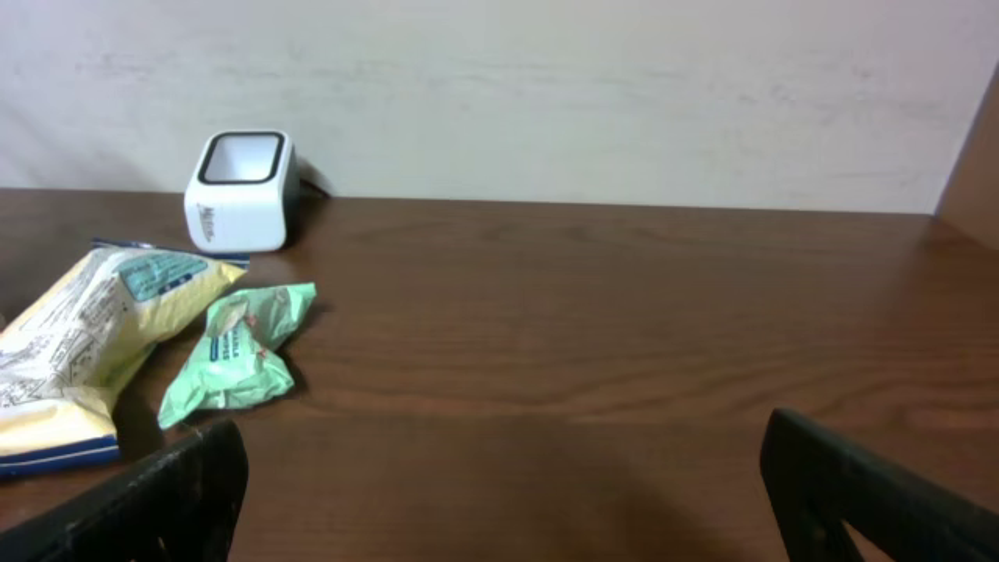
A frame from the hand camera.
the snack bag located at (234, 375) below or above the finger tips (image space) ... Above
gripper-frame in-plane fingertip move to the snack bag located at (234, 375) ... Left: 157 mm; down: 107 mm
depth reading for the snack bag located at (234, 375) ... 302 mm
